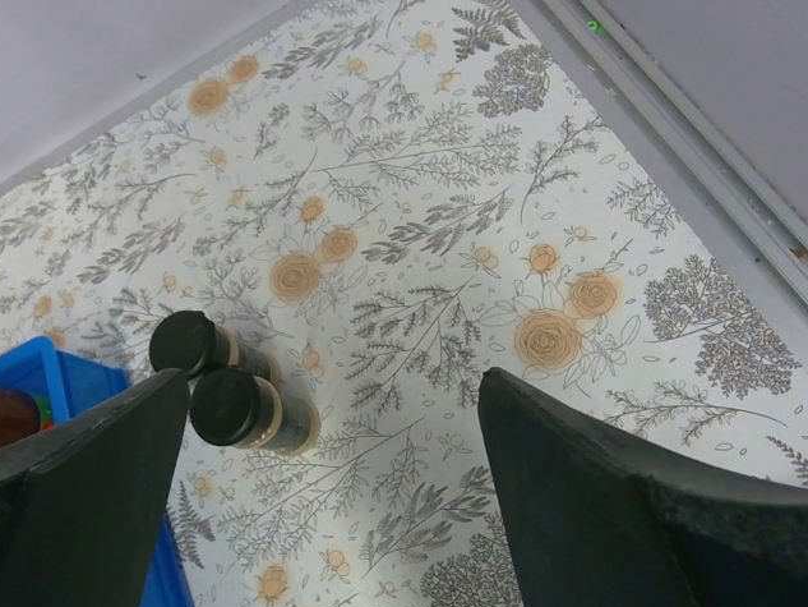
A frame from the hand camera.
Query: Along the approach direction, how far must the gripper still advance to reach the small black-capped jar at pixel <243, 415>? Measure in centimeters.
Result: 5.7
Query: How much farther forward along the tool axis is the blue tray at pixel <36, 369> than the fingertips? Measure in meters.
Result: 0.124
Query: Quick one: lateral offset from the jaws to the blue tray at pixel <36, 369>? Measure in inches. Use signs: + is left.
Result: +7.8
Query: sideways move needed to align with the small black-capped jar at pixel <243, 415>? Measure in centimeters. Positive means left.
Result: +4.5
